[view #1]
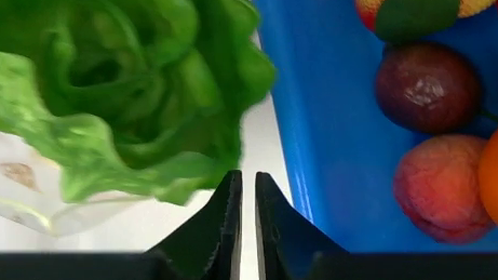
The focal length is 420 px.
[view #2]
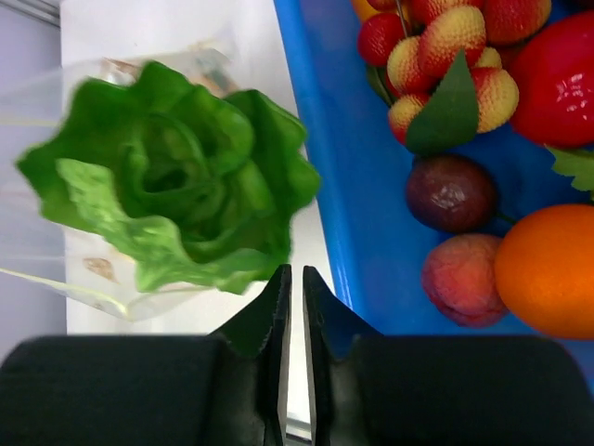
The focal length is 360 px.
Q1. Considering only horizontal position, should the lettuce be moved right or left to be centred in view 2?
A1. right

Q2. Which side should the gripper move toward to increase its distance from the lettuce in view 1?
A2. right

